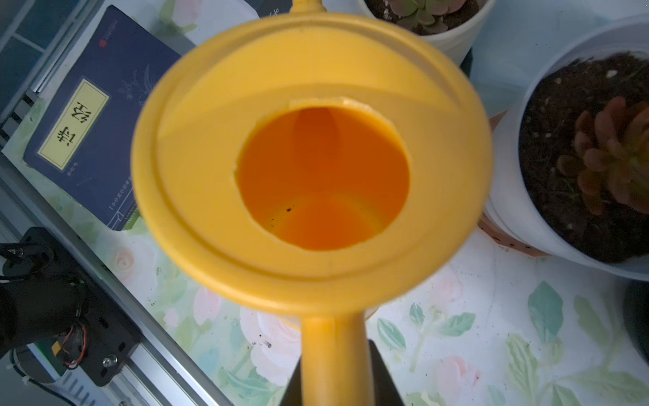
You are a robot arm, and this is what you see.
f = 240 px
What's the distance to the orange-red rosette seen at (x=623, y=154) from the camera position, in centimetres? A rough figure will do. approximately 13 centimetres
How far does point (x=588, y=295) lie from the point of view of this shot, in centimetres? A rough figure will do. approximately 22 centimetres
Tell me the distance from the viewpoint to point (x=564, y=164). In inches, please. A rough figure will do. approximately 6 inches
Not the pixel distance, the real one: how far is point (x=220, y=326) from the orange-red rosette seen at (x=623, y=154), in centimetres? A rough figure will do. approximately 35 centimetres
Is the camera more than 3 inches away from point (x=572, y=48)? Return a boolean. true
